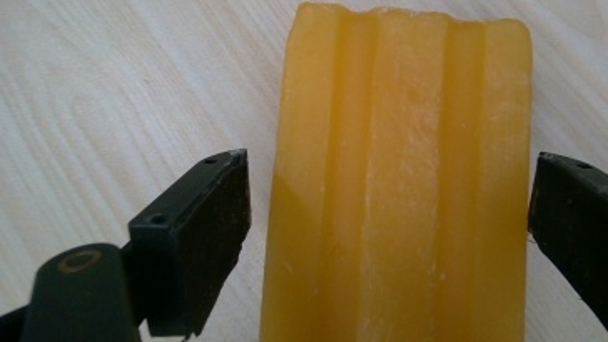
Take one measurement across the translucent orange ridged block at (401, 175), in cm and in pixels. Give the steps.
Real size ≈ 6.6 cm
Endpoints: (274, 171), (527, 180)
Size in the image = sqrt((527 - 274)^2 + (180 - 171)^2) = 253 px
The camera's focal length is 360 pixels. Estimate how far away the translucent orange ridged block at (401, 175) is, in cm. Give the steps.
Depth = focal length * real size / size in the image = 360 * 6.6 / 253 = 9.4 cm
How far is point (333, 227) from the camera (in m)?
0.101
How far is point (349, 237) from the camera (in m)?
0.101
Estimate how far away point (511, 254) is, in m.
0.090
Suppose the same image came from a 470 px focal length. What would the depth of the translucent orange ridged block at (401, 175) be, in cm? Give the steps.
Depth = focal length * real size / size in the image = 470 * 6.6 / 253 = 12.3 cm
